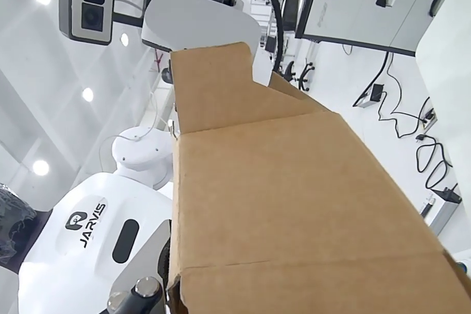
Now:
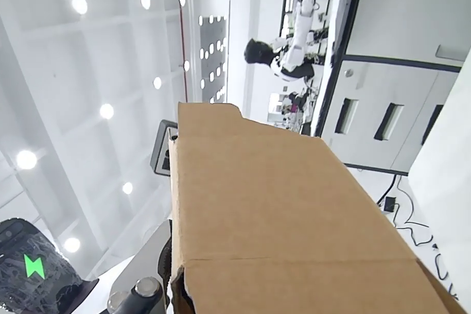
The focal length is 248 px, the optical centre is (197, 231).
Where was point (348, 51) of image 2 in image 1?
out of view
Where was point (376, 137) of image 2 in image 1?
[378, 2]
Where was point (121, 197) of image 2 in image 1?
[83, 106]
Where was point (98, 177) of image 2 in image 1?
[51, 85]
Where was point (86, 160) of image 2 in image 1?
[30, 64]
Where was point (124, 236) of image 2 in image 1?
[96, 152]
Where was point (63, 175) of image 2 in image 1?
[7, 87]
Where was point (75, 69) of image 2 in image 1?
out of view
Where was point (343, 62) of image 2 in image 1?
out of view
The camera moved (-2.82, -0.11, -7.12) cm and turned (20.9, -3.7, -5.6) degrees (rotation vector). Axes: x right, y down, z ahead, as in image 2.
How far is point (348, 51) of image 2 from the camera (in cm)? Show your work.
Match in image 1: out of view, so can't triangulate
Depth ~ 65.6 cm
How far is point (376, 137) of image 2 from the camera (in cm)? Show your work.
Match in image 1: (378, 2)
Lens distortion: too large to triangulate
Depth ~ 79.6 cm
